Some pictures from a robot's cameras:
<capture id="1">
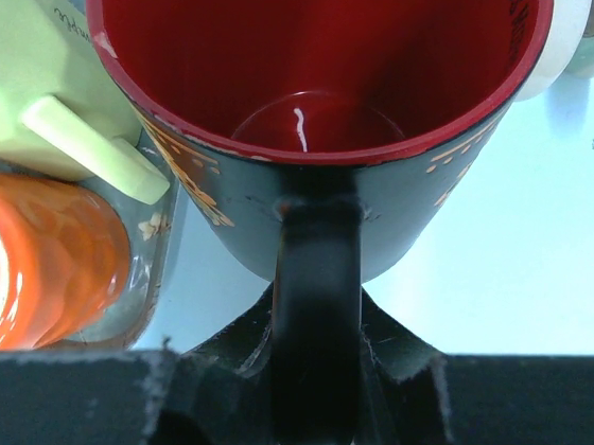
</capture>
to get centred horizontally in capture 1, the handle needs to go right.
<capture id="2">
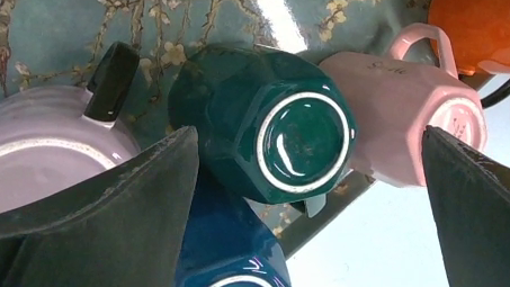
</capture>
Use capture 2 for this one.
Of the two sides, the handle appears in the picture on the left.
